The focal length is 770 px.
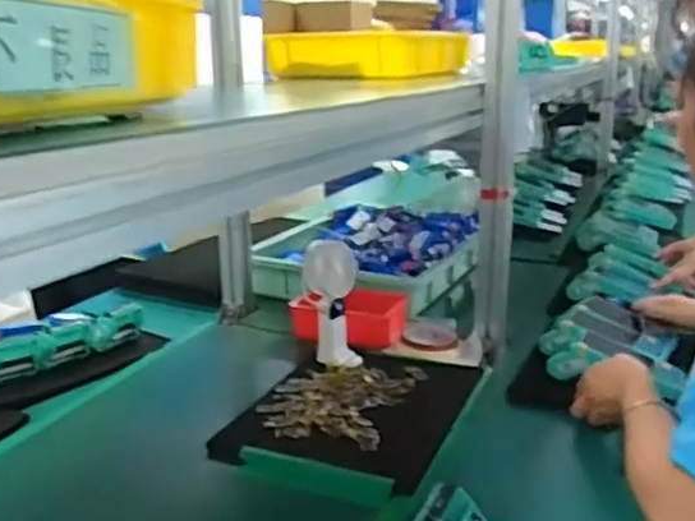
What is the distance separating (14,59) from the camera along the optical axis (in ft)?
1.164

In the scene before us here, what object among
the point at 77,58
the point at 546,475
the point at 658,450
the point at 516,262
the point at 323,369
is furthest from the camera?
the point at 516,262

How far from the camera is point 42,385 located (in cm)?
110.8

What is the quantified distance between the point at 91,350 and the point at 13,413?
18.7cm

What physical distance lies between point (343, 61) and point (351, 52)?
2.5 centimetres

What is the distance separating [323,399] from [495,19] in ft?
1.883

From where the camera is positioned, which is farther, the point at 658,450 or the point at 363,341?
the point at 363,341

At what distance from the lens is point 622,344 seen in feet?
3.829

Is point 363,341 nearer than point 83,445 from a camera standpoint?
No

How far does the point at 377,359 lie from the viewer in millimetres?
1130

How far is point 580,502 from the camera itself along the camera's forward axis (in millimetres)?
926

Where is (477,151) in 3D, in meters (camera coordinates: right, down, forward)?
(0.192, -0.162, 1.154)

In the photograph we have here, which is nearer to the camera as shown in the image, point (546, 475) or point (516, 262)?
point (546, 475)

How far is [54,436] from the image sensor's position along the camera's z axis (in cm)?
100.0

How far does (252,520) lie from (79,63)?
2.199 ft

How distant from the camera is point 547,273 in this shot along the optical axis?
1.708 m

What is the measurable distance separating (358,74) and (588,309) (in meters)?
0.565

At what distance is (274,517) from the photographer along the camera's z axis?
36.77 inches

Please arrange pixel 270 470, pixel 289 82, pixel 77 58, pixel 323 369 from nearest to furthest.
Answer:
1. pixel 77 58
2. pixel 270 470
3. pixel 323 369
4. pixel 289 82

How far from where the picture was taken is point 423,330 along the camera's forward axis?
4.229 ft

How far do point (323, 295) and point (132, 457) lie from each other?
0.547m

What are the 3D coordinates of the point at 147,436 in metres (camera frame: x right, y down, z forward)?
(-0.372, 0.327, 1.426)

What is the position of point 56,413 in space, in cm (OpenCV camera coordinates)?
(-39.9, 20.9, 104.8)
